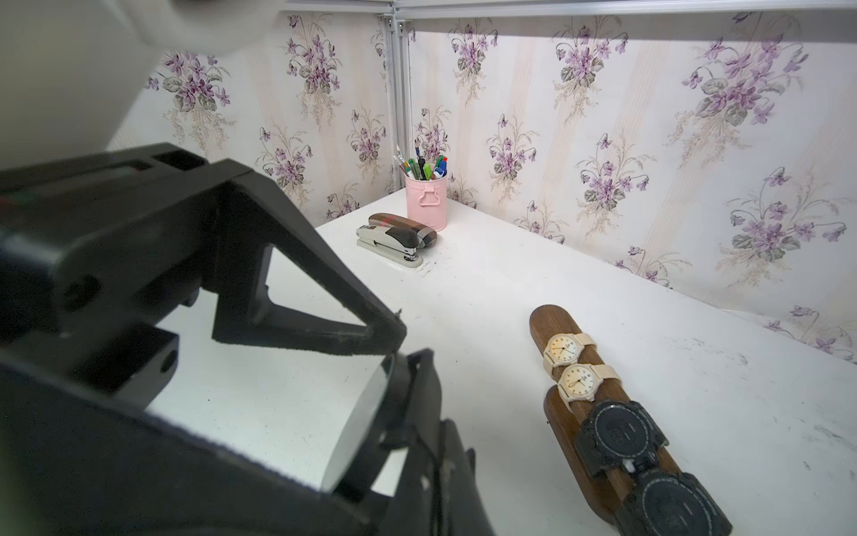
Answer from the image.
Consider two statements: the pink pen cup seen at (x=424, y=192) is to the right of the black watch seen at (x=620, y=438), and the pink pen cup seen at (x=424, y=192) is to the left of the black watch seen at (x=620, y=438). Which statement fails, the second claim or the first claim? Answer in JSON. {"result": "the first claim"}
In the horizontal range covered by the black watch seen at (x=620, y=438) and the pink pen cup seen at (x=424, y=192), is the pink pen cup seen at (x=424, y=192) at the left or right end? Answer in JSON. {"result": "left"}
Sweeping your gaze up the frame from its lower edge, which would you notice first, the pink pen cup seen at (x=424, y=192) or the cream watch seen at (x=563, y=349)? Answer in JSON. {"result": "the cream watch"}
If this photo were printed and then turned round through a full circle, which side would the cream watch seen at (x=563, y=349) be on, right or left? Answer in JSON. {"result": "right"}
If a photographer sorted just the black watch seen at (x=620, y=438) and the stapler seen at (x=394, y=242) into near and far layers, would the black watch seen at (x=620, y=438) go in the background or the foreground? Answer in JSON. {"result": "the foreground"}
